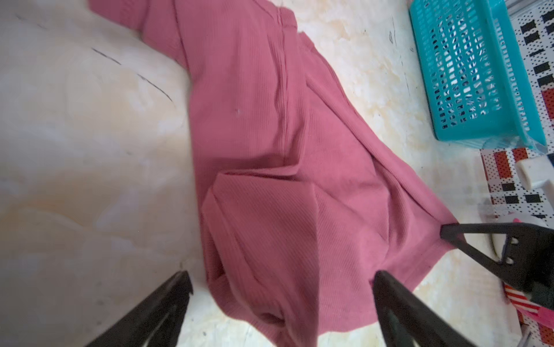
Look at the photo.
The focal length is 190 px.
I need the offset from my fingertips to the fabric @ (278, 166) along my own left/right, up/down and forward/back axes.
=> Left: 0.0 inches / up: 1.0 inches / forward: 2.7 inches
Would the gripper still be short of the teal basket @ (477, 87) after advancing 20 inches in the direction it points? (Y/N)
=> N
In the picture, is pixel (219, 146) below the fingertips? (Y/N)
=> N
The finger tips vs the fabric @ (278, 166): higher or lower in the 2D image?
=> Lower
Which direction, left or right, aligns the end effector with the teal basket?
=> Right
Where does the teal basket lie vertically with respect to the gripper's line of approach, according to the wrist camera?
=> Up: 2.4 inches
